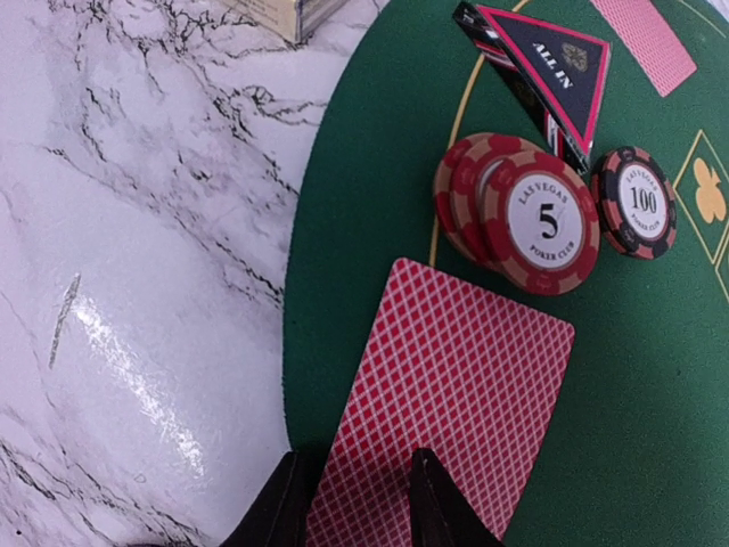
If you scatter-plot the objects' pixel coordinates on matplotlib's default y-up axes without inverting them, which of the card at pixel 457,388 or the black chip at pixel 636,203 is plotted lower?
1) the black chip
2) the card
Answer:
1
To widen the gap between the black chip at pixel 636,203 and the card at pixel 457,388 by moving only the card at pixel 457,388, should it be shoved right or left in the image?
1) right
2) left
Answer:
2
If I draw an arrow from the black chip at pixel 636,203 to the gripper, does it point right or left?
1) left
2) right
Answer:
1
